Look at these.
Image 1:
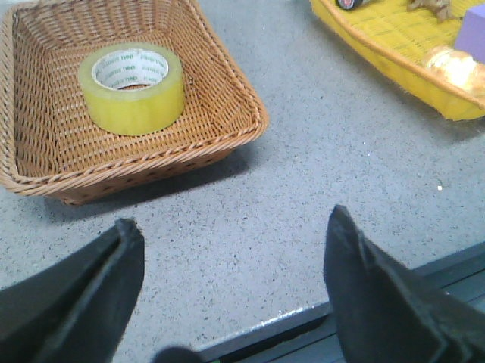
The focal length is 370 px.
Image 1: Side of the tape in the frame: left.
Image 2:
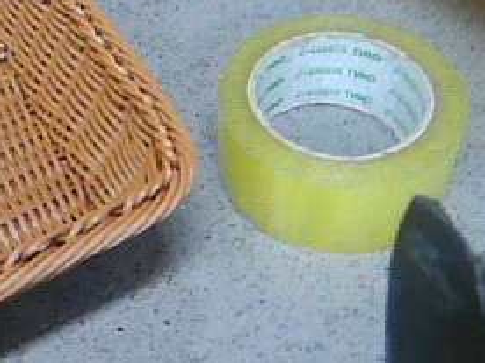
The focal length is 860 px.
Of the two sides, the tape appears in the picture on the right.
